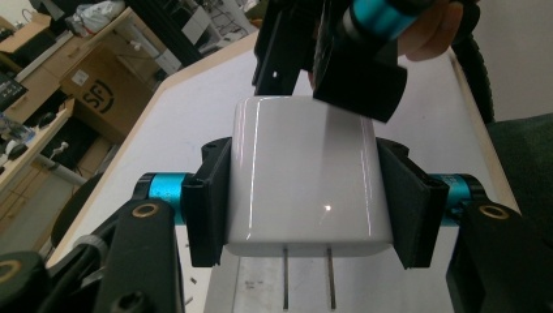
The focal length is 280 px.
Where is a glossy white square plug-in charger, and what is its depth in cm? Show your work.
Location: (308, 208)
Edges: (231, 176), (380, 176)
Apparent size = 380 - 231 = 149 px
Actual size ≈ 4.7 cm
Distance = focal length * actual size / apparent size = 280 * 4.7 / 149 = 8.8 cm
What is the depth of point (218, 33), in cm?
250.3
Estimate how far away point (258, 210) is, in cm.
8.4
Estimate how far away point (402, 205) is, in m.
0.080
